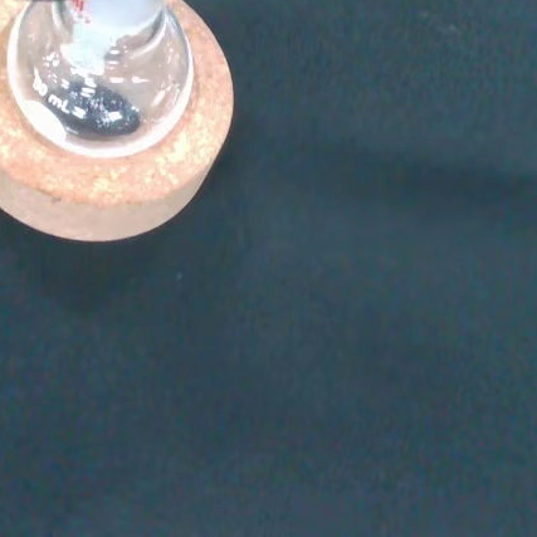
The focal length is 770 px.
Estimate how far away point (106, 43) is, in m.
0.191
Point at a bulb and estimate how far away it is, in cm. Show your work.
Pixel: (101, 58)
Opposite edges: (7, 55), (187, 40)
Apparent size = √((187 − 7)² + (55 − 40)²) = 181 px
Actual size ≈ 4.8 cm
Depth = focal length × actual size ÷ apparent size = 770 × 4.8 ÷ 181 = 20.4 cm
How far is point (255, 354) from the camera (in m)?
0.233
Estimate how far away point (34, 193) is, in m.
0.205
